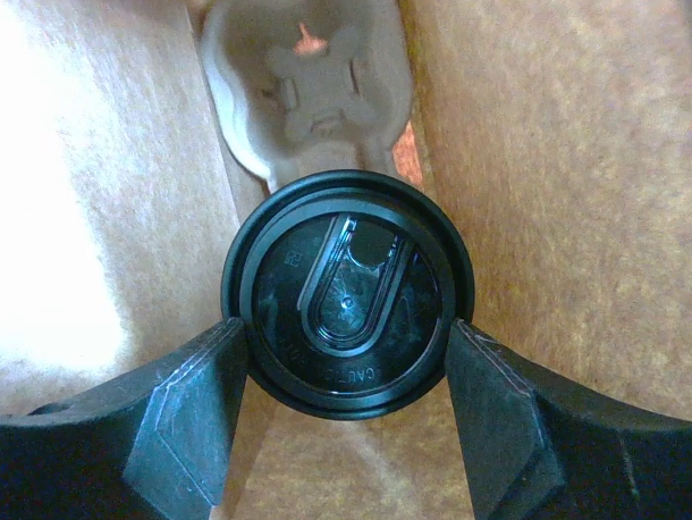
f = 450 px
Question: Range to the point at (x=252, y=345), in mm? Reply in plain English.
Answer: From where the picture was taken, the point at (x=252, y=345) is about 115mm away.

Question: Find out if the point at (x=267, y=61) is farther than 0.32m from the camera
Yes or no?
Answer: No

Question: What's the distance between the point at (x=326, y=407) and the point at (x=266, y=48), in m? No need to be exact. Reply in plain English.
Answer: A string stretched from the point at (x=326, y=407) to the point at (x=266, y=48) would measure 0.18m.

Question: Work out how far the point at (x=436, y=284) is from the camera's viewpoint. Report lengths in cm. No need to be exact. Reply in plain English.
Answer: The z-distance from the camera to the point at (x=436, y=284) is 14cm.

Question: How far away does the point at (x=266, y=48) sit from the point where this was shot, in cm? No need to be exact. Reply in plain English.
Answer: From where the picture was taken, the point at (x=266, y=48) is about 23cm away.

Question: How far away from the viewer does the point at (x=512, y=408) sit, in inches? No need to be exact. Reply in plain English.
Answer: Looking through the camera, the point at (x=512, y=408) is about 3in away.

